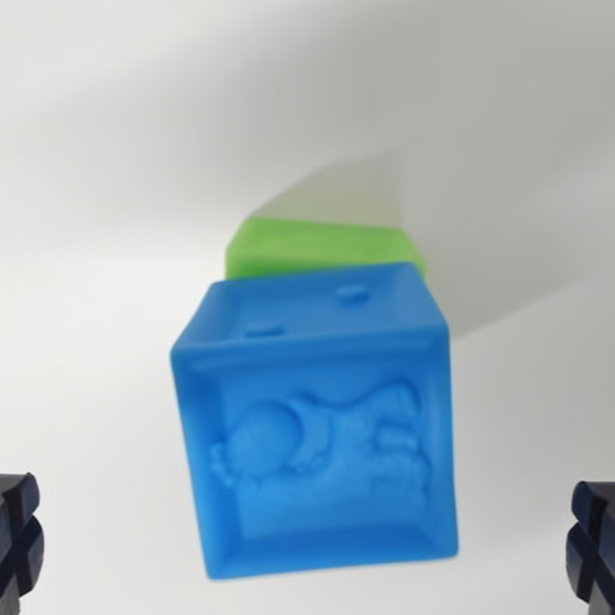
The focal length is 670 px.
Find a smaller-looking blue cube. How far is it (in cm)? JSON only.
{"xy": [313, 375], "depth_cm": 13.4}
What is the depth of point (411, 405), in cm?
13.5
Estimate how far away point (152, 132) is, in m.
0.215
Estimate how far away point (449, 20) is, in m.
0.204
